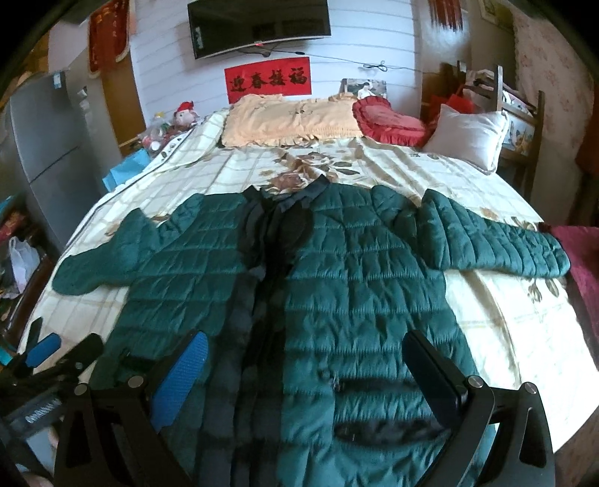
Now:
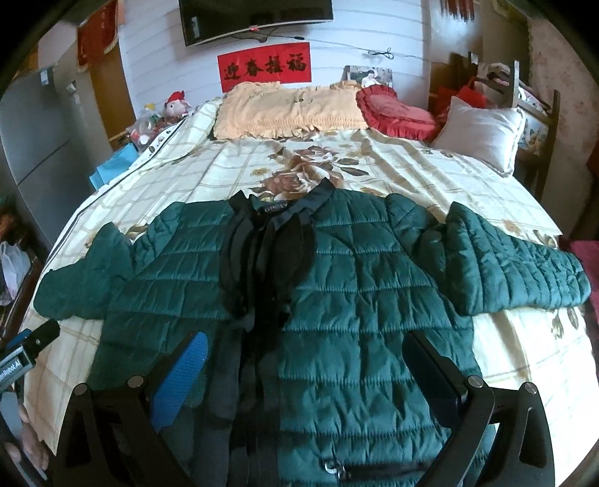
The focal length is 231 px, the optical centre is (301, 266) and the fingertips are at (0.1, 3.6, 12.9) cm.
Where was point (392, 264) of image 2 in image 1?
[374, 234]
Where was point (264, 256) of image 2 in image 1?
[273, 230]
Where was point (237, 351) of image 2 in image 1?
[252, 293]
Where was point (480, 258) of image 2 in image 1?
[446, 226]
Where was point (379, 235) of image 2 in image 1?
[364, 214]
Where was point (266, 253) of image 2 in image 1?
[275, 227]
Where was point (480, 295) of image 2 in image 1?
[447, 252]
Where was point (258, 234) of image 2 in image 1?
[268, 214]
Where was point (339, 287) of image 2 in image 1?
[332, 249]
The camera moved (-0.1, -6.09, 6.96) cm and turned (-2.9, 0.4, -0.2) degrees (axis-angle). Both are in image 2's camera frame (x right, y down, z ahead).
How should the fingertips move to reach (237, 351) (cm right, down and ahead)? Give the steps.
In image 1: (252, 293)
Lens distortion: too large to triangulate
Estimated depth ≈ 19.7 cm
Right of the camera ≈ -5.9 cm
Down from the camera ≈ 7.9 cm
From the fingertips = (right, down, depth) − fingertips = (-5.9, 7.9, 19.7) − (0.1, 3.6, 12.9) = (-6.0, 4.3, 6.8) cm
Would closing now pinch that exact spot? no
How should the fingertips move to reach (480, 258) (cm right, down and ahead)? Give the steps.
In image 1: (446, 226)
Lens distortion: too large to triangulate
Estimated depth ≈ 20.9 cm
Right of the camera ≈ 20.7 cm
Down from the camera ≈ -0.9 cm
From the fingertips = (right, down, depth) − fingertips = (20.7, -0.9, 20.9) − (0.1, 3.6, 12.9) = (20.6, -4.5, 8.0) cm
Would closing now pinch that exact spot? no
